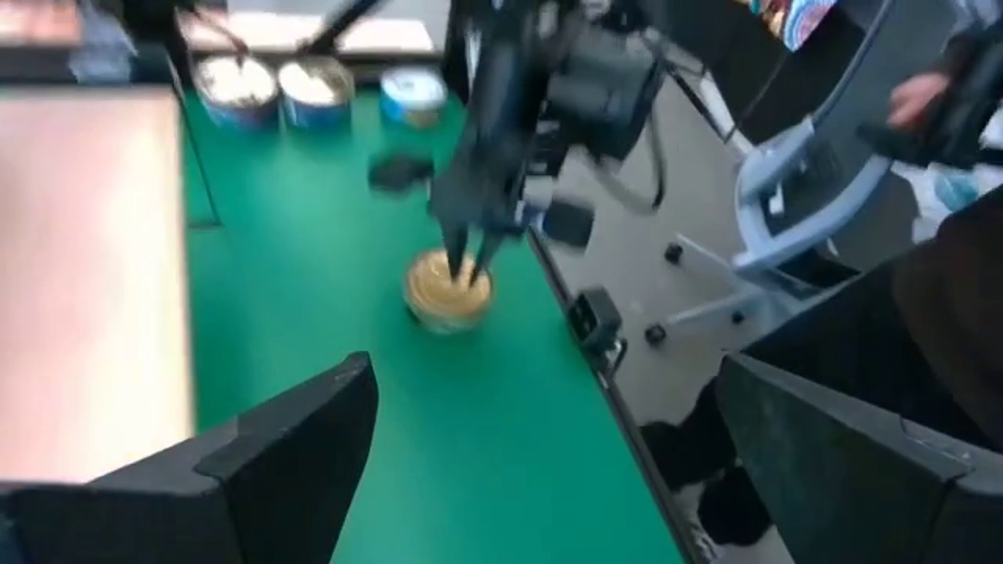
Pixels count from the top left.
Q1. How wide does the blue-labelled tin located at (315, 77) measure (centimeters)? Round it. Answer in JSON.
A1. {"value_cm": 8}

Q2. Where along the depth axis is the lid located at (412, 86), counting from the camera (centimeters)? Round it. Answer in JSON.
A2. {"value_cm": 66}

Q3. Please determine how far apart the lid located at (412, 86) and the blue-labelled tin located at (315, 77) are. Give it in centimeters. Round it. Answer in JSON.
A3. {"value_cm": 12}

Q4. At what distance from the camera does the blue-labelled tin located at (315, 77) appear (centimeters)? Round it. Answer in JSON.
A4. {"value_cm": 61}

